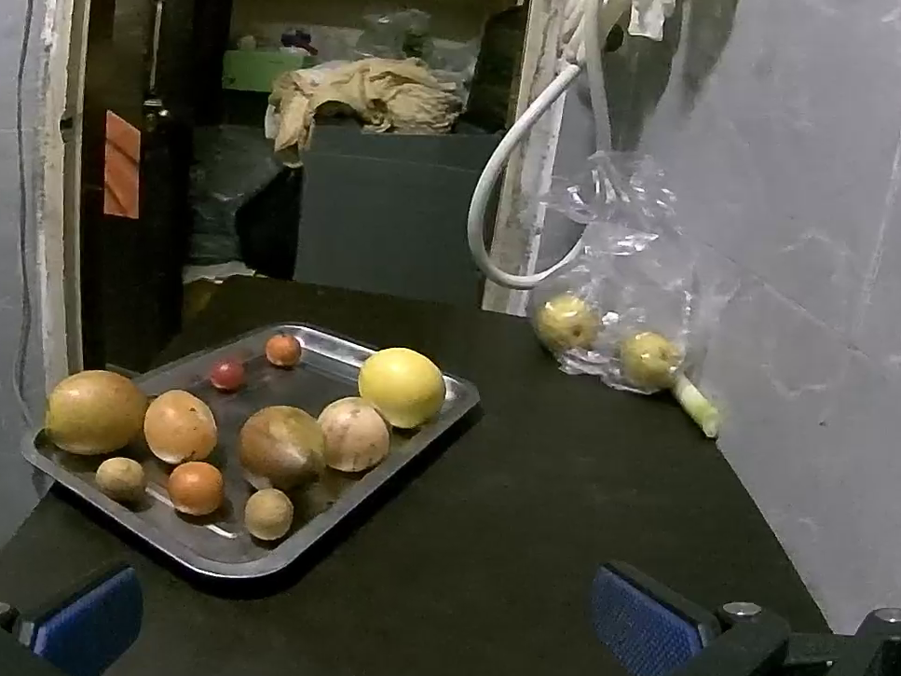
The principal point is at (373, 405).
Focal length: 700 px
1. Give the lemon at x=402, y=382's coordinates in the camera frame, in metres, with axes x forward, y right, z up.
0.481, 0.025, 0.012
